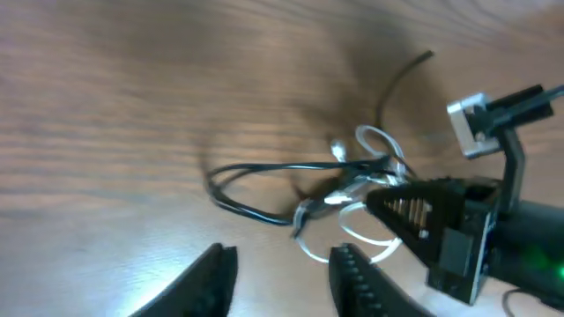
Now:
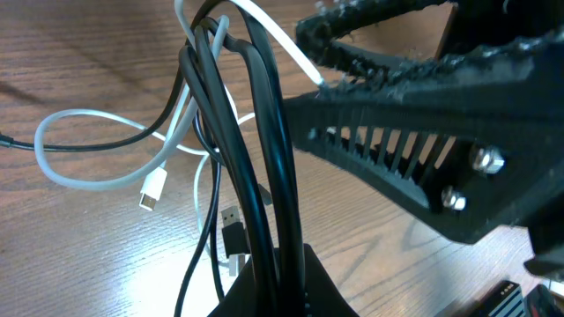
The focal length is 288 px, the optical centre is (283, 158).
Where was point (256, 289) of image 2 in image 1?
on the gripper
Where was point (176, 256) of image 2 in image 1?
hidden
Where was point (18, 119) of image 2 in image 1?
[119, 139]
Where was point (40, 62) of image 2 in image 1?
[148, 95]
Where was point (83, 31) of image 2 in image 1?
[185, 76]
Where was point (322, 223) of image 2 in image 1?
hidden
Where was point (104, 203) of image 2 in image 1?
[166, 223]
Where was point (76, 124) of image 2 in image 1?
[161, 150]
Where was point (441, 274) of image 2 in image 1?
out of view
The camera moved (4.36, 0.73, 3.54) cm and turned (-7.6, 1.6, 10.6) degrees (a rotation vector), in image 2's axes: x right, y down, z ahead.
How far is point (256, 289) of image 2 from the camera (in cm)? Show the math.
Same point in image 1: it moves with the camera, so can't triangulate
Depth ≈ 6.5 cm
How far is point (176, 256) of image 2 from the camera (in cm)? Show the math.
Same point in image 1: hidden, so can't triangulate
Depth ≈ 27.2 cm
